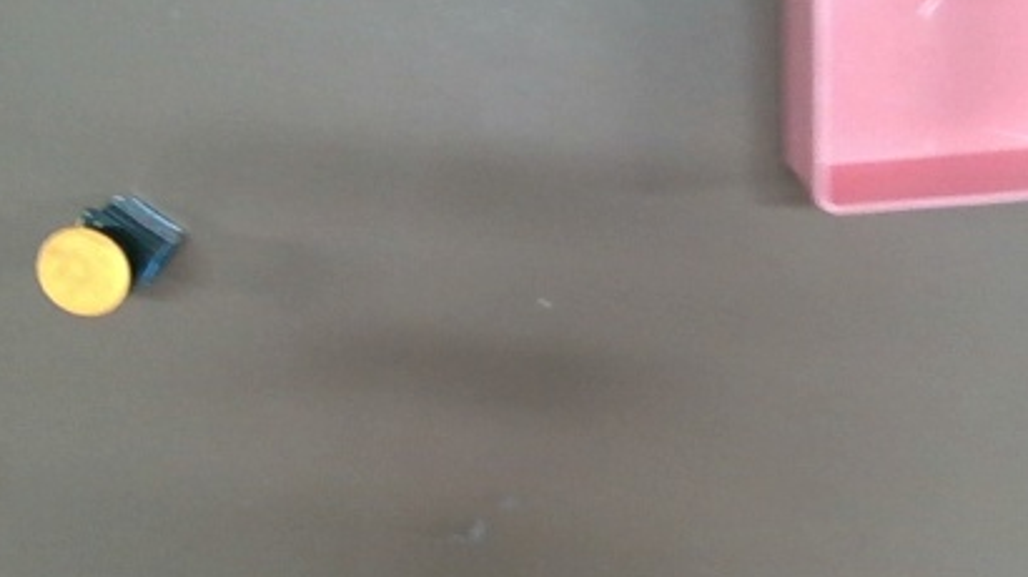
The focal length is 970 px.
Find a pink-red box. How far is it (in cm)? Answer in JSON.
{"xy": [989, 68], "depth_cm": 46.2}
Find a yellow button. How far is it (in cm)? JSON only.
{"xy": [86, 274], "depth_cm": 41.7}
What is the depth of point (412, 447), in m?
0.520
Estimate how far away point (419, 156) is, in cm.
47.9
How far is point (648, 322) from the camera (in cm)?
50.0
